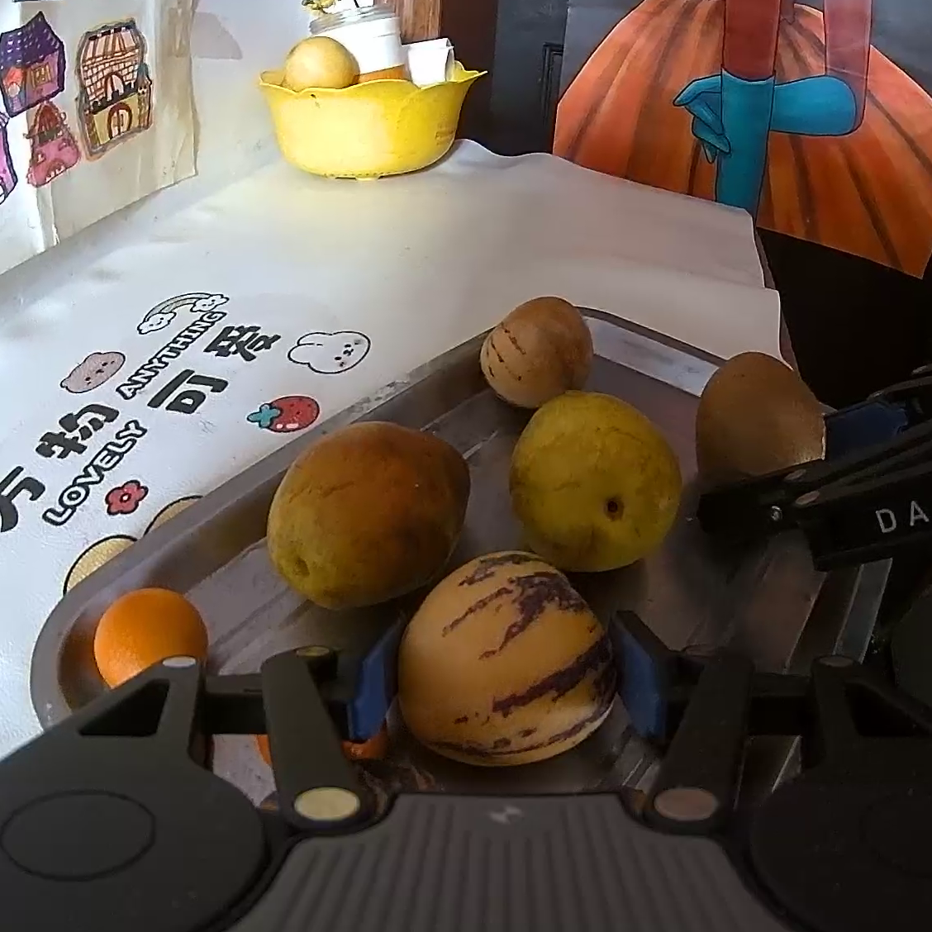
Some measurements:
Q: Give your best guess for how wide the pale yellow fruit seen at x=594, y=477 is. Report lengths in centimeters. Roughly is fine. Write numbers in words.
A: Five centimetres
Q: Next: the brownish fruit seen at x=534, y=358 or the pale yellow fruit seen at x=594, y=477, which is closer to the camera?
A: The pale yellow fruit
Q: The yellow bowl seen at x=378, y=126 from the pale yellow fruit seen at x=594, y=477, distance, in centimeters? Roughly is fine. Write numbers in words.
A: Forty-two centimetres
